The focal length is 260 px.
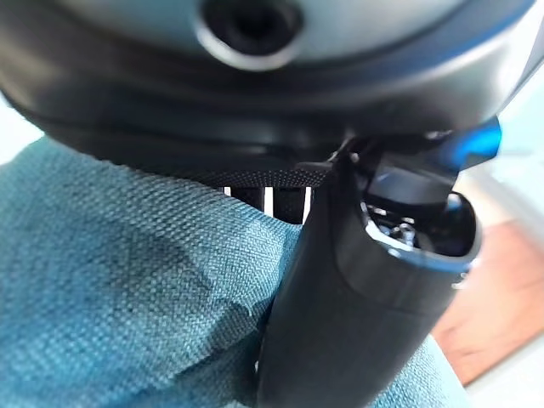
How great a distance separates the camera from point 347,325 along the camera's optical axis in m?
0.07

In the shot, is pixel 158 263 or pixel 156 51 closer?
pixel 156 51

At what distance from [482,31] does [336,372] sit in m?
0.08

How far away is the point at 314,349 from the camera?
2.80 inches

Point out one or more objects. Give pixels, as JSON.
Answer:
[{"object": "teal cushion", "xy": [127, 314]}]

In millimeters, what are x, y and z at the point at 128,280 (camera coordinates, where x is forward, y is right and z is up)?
(65, -39, -17)

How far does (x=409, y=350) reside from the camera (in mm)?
68

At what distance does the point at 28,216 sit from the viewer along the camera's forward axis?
65mm

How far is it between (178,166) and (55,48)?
30 mm

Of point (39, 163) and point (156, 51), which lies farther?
point (39, 163)

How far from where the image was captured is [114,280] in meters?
0.06

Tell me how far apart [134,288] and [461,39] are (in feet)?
0.28

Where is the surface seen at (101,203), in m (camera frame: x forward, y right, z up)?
(0.070, -0.050, 0.003)

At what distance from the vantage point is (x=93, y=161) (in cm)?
7.3

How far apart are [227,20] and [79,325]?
68 mm

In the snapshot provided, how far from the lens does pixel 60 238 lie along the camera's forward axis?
0.210 ft

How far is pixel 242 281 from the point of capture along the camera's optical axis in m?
0.08
